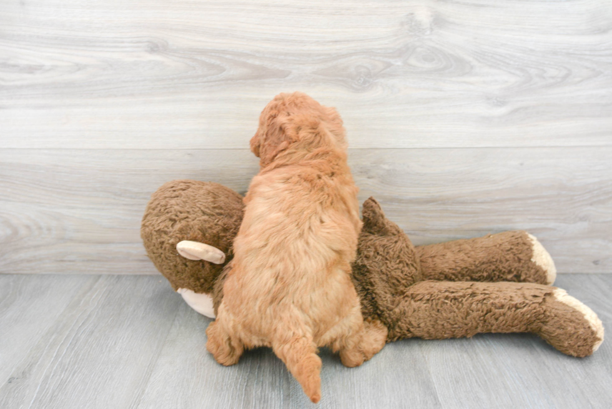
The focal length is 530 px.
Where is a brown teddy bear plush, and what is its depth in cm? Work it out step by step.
Location: (384, 273)
Endpoints: (143, 226), (599, 320)
Span in the image = √((599 - 143)² + (320 - 226)²) = 466 px
Physical span ≈ 54.0 cm
Depth = focal length · physical span / span in the image = 530 · 54.0 / 466 = 61.4 cm
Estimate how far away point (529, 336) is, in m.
0.626
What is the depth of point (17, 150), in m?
0.705
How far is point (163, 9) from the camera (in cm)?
64.4
